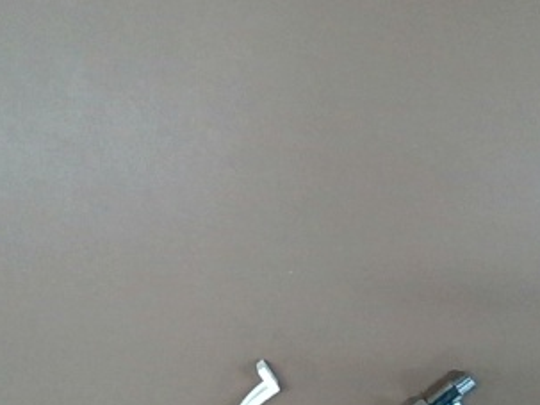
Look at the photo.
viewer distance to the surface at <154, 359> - 61.5 cm
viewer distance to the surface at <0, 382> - 61.8 cm
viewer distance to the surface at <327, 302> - 61.3 cm
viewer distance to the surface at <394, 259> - 61.2 cm
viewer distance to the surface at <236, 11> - 61.5 cm
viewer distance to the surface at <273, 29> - 61.5 cm
